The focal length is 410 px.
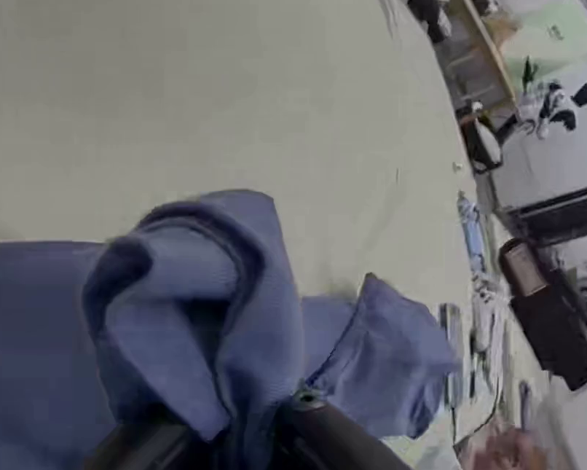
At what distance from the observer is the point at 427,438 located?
19.46 inches

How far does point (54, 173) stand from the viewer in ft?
0.639

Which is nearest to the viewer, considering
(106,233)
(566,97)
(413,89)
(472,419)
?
(106,233)

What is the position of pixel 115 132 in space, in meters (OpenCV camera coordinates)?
(-0.108, -0.062, 0.232)

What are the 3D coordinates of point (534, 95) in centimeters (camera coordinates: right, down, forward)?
(244.6, -130.4, 356.6)

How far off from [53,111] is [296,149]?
23.8 cm

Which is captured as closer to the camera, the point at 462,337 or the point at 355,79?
the point at 355,79

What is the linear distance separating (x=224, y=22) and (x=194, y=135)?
14.3 cm

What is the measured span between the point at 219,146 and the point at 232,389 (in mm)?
244

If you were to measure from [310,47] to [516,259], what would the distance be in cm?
34.9

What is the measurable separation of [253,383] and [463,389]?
0.674 metres

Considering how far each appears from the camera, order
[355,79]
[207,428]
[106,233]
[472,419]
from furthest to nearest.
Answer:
[472,419]
[355,79]
[106,233]
[207,428]

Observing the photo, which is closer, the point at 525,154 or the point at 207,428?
the point at 207,428

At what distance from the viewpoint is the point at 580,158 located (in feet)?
14.015

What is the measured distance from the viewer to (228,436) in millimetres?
88

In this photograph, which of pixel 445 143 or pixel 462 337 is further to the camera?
pixel 445 143

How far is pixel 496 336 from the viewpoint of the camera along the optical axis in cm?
81.1

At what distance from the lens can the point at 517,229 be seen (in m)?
5.108

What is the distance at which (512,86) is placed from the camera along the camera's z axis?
214.8cm

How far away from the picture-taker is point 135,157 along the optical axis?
241 millimetres

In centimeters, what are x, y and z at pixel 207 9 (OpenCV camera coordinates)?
(-7.5, -20.7, 33.7)

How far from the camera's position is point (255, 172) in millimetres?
335

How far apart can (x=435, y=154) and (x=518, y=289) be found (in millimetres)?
586
